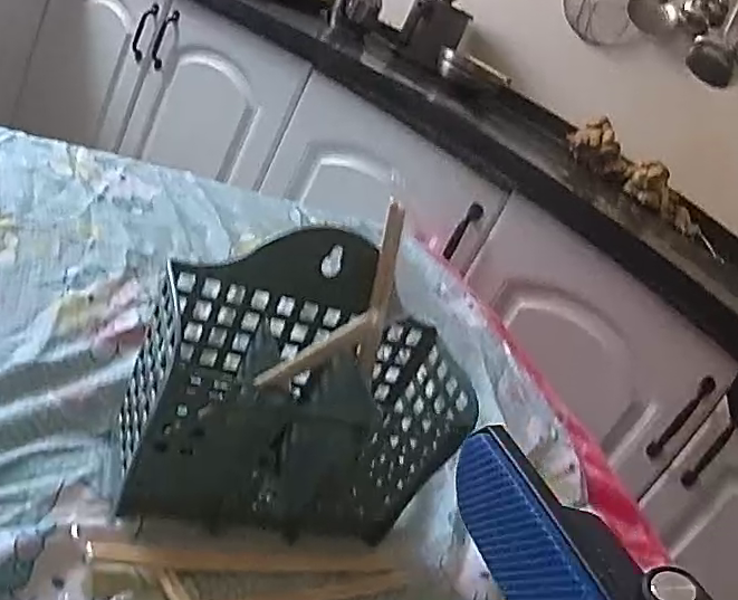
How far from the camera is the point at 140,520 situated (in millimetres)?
342

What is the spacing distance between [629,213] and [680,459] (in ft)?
1.17

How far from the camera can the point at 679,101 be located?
126.5cm

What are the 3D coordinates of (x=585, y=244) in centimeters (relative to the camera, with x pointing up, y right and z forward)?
(6.7, 28.6, 86.6)

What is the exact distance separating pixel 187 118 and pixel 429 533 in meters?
1.01

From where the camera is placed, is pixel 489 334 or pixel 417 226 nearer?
pixel 489 334

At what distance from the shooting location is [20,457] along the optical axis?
330 millimetres

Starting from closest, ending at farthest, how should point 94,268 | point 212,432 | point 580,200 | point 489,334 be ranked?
point 212,432 → point 94,268 → point 489,334 → point 580,200

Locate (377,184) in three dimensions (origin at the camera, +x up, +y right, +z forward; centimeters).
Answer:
(17.0, 1.6, 102.9)

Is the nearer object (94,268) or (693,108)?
(94,268)

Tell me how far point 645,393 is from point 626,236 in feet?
0.65

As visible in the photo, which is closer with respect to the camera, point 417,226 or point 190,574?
point 190,574

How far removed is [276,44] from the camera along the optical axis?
1098mm

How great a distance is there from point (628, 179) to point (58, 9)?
131.6cm

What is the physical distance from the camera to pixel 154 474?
331 millimetres

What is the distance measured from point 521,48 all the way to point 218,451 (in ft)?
4.35

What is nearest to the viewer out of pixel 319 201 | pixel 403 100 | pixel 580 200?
pixel 580 200

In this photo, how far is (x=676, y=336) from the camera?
812 mm

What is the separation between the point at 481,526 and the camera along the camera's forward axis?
0.373 feet

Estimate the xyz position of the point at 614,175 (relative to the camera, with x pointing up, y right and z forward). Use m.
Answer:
(0.214, 0.464, 1.205)

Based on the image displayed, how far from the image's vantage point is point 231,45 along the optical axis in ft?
3.78

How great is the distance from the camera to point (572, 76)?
137.9 centimetres

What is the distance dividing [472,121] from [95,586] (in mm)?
813
